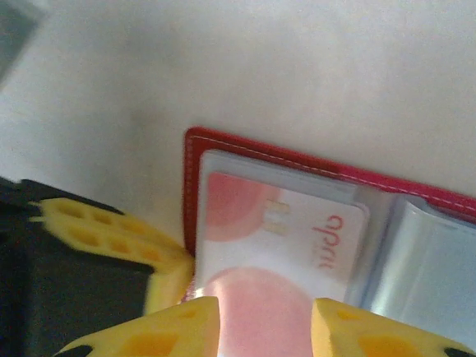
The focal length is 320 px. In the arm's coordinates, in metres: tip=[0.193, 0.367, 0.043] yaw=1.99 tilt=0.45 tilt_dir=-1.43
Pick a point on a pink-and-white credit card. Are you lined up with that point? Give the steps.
Pink-and-white credit card: at (271, 247)
Going straight down, the gripper lands at: (292, 274)
Error right in the image ≈ -0.008 m
Error up in the image ≈ 0.008 m
Image right, in the arm's axes = (cos(yaw), sin(yaw)) = (cos(1.99), sin(1.99)) = (-0.407, 0.913)
Image up, in the arm's axes = (-sin(yaw), cos(yaw)) = (-0.913, -0.407)
Move = error right · image right + error up · image up = -0.008 · (-0.407, 0.913) + 0.008 · (-0.913, -0.407) = (-0.004, -0.011) m
Goal = tip + move = (0.193, 0.367) + (-0.004, -0.011) = (0.189, 0.356) m
Distance to move = √((-0.004)² + (-0.011)²) = 0.012 m
Lined up (within 0.02 m)? 0.012 < 0.02, so yes
